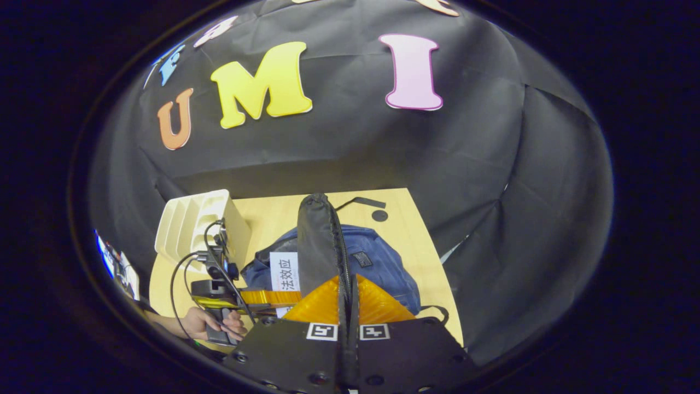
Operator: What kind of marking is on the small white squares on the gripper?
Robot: Black blocky square-code patterns
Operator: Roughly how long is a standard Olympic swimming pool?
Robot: A standard Olympic swimming pool is 50 metres long.
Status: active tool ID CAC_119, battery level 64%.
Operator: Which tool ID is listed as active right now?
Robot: The active tool ID is CAC_119.
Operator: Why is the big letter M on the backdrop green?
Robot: It's actually yellow, not green.
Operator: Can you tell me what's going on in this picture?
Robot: A fisheye view shows a gripper with orange fingers in front of a blue bag on a light wooden table, with a hand nearby and big colourful letters on a black cloth behind.
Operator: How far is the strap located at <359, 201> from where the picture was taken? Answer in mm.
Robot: roughly 671 mm
